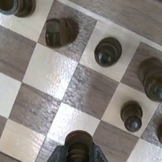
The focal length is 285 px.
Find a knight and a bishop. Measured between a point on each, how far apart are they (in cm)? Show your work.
Knight: pixel (59, 31), depth ≈ 14.9 cm
Bishop: pixel (108, 51), depth ≈ 14.7 cm
Gap across the image ≈ 2.8 cm
Depth gap = 14.9 − 14.7 = 0.2 cm
Straight-line distance = √(gap across the image² + depth gap²) = √(2.8² + 0.2²) = 2.8 cm
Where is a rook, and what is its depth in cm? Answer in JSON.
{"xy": [15, 1], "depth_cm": 15.2}
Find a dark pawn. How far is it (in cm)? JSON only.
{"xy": [78, 150], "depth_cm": 14.1}
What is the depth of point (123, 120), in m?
0.191
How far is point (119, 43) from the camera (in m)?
0.180
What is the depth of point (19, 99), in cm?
20.2
